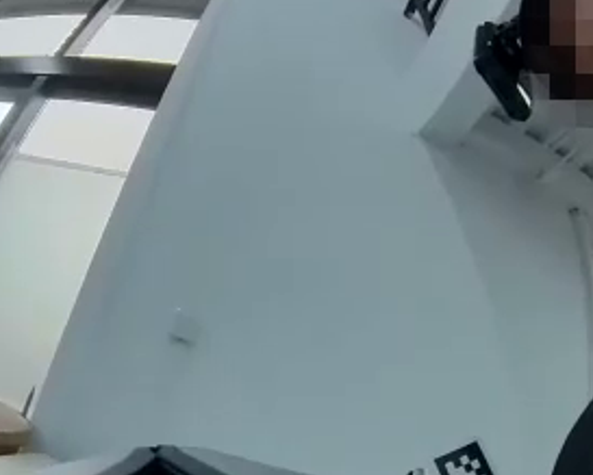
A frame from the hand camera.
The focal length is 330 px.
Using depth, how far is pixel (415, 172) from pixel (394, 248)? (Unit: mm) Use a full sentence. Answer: From pixel (415, 172) to pixel (394, 248) it is 430 mm.
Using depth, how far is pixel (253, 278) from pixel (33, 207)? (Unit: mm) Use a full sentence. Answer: From pixel (253, 278) to pixel (33, 207) it is 1210 mm.
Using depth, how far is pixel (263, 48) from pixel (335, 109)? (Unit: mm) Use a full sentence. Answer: From pixel (263, 48) to pixel (335, 109) it is 520 mm.
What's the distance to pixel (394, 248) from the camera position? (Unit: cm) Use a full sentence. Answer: The camera sees pixel (394, 248) at a depth of 135.4 cm.
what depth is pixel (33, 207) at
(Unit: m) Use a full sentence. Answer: From the lens, pixel (33, 207) is about 1.303 m away.
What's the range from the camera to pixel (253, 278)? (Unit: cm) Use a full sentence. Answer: Pixel (253, 278) is at a depth of 111.1 cm.
